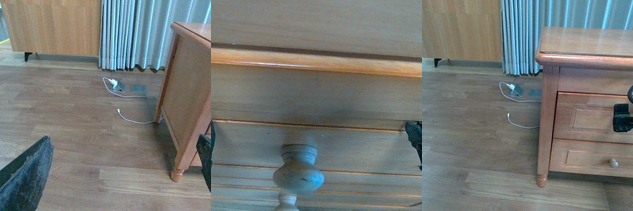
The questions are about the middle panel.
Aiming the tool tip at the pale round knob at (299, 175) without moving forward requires 0.4 cm left and 2.7 cm down.
